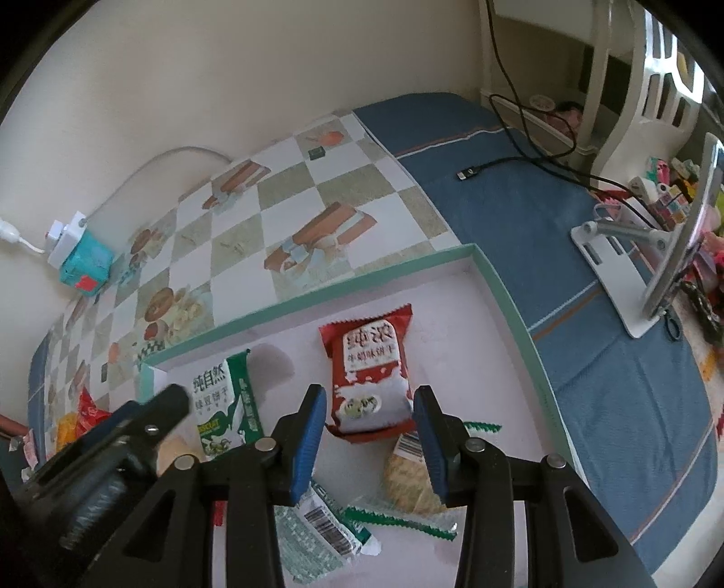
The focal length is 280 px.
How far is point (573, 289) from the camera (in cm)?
17.6
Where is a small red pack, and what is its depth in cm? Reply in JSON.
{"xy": [370, 384], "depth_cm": 13.9}
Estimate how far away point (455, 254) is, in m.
0.176
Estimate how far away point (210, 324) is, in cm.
22.2
